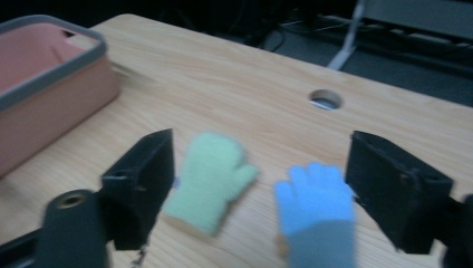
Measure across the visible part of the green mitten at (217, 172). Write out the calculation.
Real size ≈ 11.0 cm
Edges: (188, 232), (234, 139)
Size in pixels = √((234 − 188)² + (232 − 139)²) = 104 px
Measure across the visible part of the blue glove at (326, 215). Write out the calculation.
Real size ≈ 7.3 cm
Edges: (278, 215), (354, 215)
Size in pixels = 354 − 278 = 76 px
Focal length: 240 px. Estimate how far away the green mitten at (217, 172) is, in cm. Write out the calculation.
Distance = focal length × real size ÷ size in pixels = 240 × 11.0 ÷ 104 = 25.4 cm
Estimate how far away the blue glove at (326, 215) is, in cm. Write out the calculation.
Distance = focal length × real size ÷ size in pixels = 240 × 7.3 ÷ 76 = 23.1 cm
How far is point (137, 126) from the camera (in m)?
0.34
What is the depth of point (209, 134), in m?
0.29
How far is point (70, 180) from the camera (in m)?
0.28
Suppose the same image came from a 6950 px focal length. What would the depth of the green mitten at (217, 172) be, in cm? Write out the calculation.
Distance = focal length × real size ÷ size in pixels = 6950 × 11.0 ÷ 104 = 735.1 cm
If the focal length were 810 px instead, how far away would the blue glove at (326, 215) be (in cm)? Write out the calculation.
Distance = focal length × real size ÷ size in pixels = 810 × 7.3 ÷ 76 = 77.8 cm
